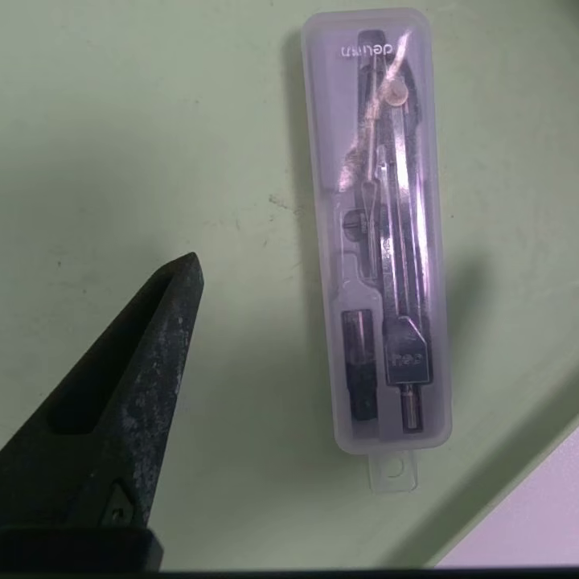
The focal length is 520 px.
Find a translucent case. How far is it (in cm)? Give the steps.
Position in the image: (366, 47)
Opposite edges: (319, 236), (439, 227)
Size in pixels = √((439 - 319)² + (236 - 227)²) = 120 px
Physical size ≈ 3.5 cm
Distance = focal length · physical size / size in pixels = 520 · 3.5 / 120 = 15.2 cm
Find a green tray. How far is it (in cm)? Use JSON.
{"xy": [76, 131], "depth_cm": 15.4}
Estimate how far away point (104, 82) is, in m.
0.15
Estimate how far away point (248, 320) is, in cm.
16.2
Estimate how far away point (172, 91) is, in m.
0.15
